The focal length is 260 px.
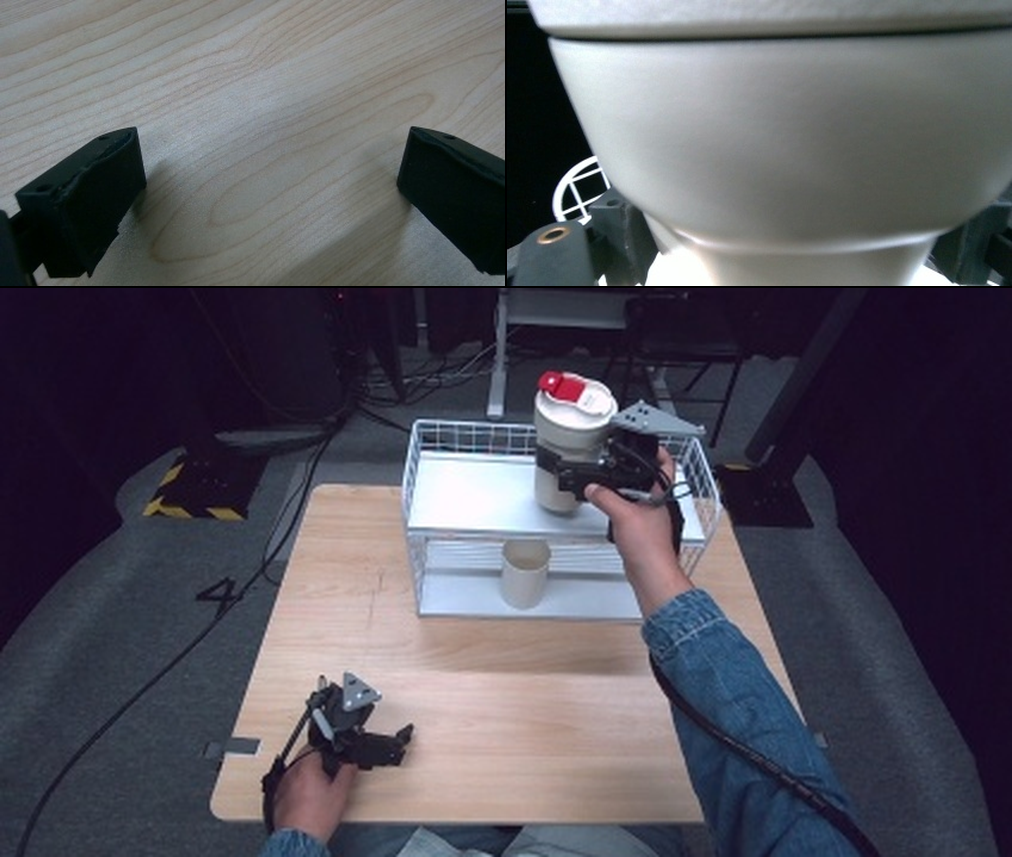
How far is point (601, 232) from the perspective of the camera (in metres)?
0.075
